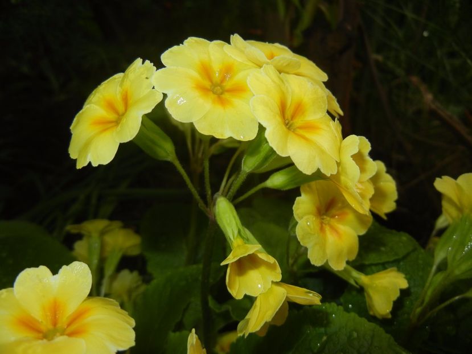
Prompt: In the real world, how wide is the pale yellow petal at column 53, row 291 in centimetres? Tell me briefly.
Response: That'd be about 1.8 cm.

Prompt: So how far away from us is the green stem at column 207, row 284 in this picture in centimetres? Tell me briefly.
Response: Somewhere near 20.9 cm.

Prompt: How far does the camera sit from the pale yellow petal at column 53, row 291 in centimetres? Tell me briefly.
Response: 18.0 cm.

